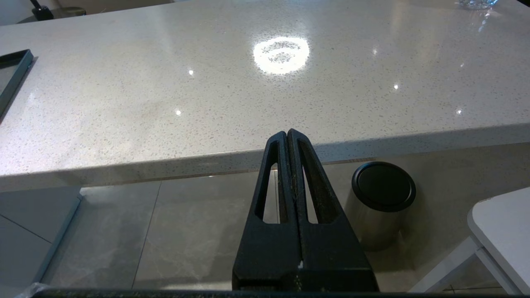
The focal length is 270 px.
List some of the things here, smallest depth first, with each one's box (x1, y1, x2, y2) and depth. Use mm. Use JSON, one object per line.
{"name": "white stool", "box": [409, 187, 530, 295], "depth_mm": 332}
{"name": "dark gray tray", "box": [0, 49, 34, 116], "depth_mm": 572}
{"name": "metal trash can", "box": [345, 161, 416, 251], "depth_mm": 841}

